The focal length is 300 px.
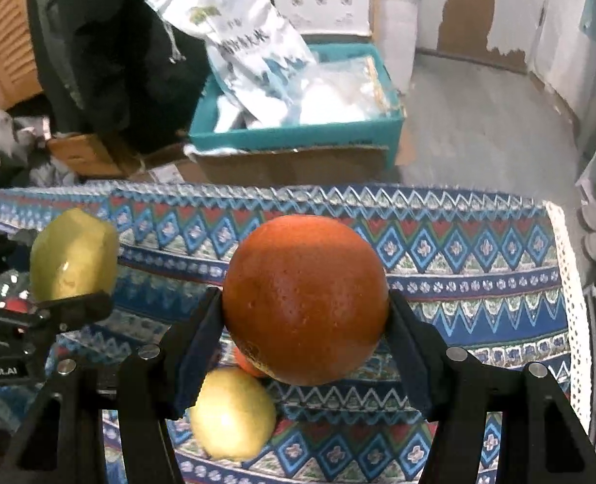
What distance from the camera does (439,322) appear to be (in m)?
0.261

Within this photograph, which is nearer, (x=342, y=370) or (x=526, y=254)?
(x=342, y=370)

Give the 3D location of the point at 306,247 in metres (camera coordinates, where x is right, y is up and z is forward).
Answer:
(0.003, -0.002, 0.095)

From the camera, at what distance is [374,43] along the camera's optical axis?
21.67 inches

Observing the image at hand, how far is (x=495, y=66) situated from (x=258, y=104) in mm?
1496

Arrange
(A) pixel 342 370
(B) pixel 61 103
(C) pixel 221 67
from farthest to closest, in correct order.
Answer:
1. (B) pixel 61 103
2. (C) pixel 221 67
3. (A) pixel 342 370

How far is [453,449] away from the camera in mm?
44

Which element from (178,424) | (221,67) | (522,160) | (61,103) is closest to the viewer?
(178,424)

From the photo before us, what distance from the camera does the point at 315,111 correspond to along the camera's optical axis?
1.500ft

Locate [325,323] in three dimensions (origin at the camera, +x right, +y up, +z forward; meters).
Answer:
(0.008, -0.024, 0.087)

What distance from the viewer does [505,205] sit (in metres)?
0.282

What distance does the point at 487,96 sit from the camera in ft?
3.329

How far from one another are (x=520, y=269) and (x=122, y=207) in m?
0.480

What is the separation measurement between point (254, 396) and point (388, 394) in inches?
4.67

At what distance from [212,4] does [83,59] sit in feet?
0.898

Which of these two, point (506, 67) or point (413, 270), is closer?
point (413, 270)

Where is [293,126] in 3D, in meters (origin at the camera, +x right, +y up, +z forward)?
(-0.007, 0.174, 0.428)

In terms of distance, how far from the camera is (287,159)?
486mm

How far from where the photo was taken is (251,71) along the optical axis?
0.443 m

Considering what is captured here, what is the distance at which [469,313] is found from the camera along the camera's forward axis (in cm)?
25.7

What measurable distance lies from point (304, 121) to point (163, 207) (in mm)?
261

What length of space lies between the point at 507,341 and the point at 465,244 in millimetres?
115

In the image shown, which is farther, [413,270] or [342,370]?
[413,270]
